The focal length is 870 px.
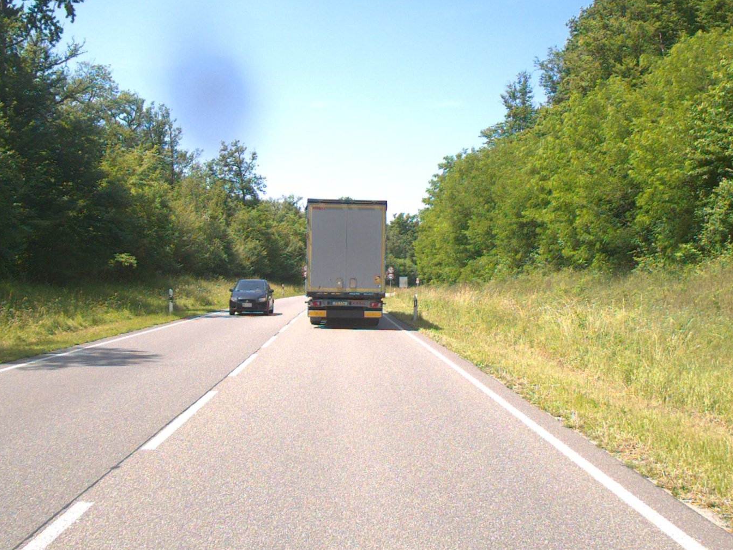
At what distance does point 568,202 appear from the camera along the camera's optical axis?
33.7m

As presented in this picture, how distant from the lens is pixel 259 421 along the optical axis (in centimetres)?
922

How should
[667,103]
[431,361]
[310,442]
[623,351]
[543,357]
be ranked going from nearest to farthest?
1. [310,442]
2. [623,351]
3. [431,361]
4. [543,357]
5. [667,103]

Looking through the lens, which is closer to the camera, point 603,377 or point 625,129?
point 603,377

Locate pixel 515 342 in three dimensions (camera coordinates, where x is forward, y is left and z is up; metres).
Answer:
(21.34, -3.68, -1.59)

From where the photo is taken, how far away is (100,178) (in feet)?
131

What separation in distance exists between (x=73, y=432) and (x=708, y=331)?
1143cm

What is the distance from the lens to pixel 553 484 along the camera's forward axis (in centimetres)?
660

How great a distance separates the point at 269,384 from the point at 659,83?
21448mm

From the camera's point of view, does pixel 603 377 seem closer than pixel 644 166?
Yes

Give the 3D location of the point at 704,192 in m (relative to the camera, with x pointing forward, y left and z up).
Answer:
(23.82, -9.31, 2.16)

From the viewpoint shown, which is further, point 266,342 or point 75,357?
point 266,342

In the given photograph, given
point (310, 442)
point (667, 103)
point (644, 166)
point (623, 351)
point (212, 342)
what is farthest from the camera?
point (667, 103)

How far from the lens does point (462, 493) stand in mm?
6246

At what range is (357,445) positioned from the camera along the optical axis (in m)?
8.09

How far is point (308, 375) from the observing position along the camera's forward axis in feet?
45.8

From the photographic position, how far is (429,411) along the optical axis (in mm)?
10089

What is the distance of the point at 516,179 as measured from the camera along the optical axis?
46.3 metres

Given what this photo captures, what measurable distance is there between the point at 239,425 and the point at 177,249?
5667 centimetres

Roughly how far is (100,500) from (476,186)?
2018 inches

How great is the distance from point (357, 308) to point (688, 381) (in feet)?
57.0

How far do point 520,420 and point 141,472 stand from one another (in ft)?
14.6

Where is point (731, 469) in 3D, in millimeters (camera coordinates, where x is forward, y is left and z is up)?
(7107, -3005, -1524)
